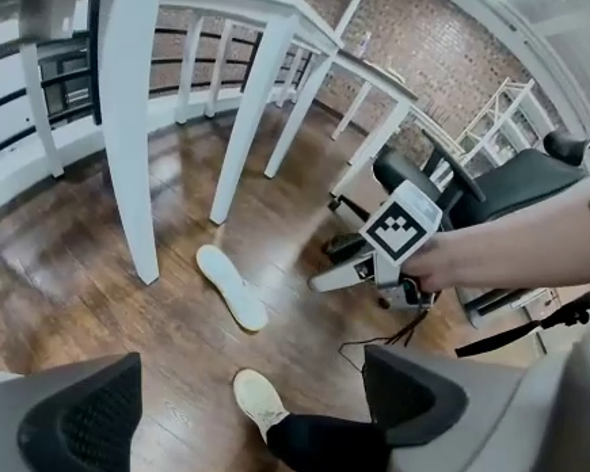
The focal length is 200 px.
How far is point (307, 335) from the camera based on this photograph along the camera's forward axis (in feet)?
2.465

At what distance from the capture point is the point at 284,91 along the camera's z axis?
92.27 inches

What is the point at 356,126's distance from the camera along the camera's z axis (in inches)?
125.59

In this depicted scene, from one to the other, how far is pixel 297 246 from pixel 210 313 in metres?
0.538

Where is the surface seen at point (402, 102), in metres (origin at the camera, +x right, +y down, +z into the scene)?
(0.617, -0.735, 1.019)

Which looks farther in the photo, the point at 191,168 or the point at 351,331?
the point at 191,168

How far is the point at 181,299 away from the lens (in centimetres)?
59.7

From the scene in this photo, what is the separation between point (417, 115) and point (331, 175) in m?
1.430

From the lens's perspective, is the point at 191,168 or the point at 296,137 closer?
the point at 191,168

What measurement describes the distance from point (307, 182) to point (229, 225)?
74.5 cm

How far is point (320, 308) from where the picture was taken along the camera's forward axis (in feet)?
2.823

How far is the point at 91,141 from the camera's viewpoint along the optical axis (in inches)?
28.23

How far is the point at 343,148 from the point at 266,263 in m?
1.944

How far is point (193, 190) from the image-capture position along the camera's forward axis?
0.919m

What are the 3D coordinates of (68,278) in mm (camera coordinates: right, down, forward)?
(-748, 132, 418)

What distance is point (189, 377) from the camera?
1.539 feet

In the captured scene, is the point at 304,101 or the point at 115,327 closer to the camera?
the point at 115,327

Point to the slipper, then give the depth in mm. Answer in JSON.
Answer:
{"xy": [231, 288], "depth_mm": 685}
